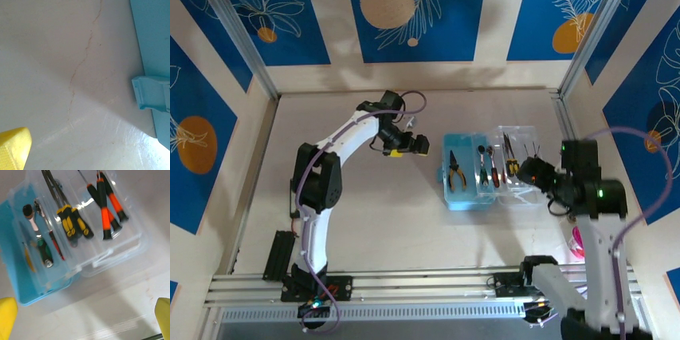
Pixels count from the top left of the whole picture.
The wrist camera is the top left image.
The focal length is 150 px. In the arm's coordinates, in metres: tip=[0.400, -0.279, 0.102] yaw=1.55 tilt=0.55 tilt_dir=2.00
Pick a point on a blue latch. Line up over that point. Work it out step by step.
Blue latch: at (158, 95)
Spot straight below the gripper: (69, 98)
Gap right in the picture ≈ 0.097 m
Gap up in the picture ≈ -0.003 m
Picture right, in the arm's axes = (cos(yaw), sin(yaw)) = (cos(1.55), sin(1.55)) = (0.021, 1.000)
Picture up, in the arm's axes = (-sin(yaw), cos(yaw)) = (-1.000, 0.021)
Move = gap right · picture right + gap up · picture up = 0.097 · (0.021, 1.000) + (-0.003) · (-1.000, 0.021) = (0.005, 0.097) m
Target = tip + move = (0.400, -0.279) + (0.005, 0.097) = (0.405, -0.182) m
Length of the move = √(0.005² + 0.097²) = 0.097 m
Lined up before the move (within 0.02 m)? 0.097 ≥ 0.02, so no
